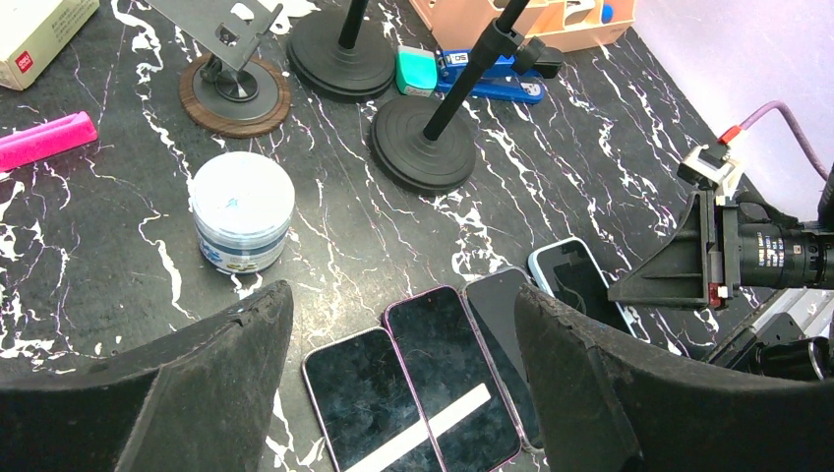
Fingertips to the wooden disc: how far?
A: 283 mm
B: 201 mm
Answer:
A
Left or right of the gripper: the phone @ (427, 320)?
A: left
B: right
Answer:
B
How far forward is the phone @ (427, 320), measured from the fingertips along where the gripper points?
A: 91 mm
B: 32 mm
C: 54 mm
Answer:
A
